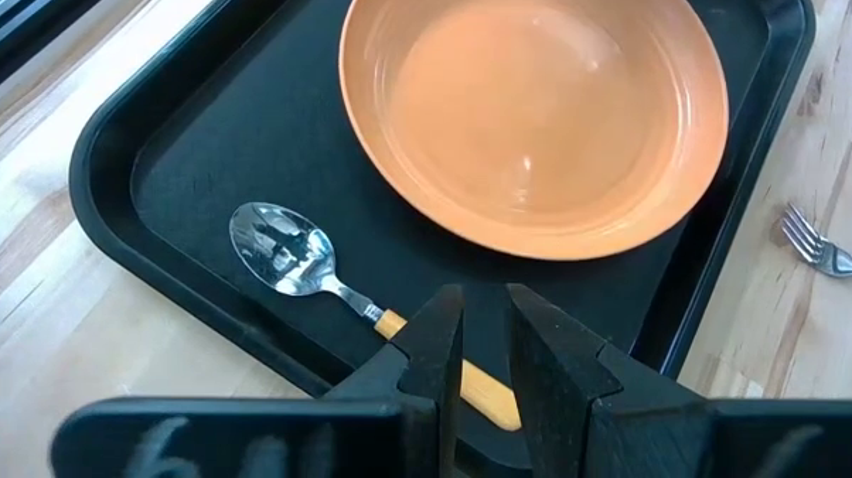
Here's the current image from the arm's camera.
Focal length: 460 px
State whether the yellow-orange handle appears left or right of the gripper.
right
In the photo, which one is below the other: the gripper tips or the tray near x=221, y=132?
the gripper tips
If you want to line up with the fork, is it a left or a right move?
right
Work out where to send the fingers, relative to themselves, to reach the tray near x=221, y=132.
left: 15.1 cm, up: 1.4 cm, forward: 19.0 cm
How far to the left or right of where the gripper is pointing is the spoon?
left: 10.0 cm
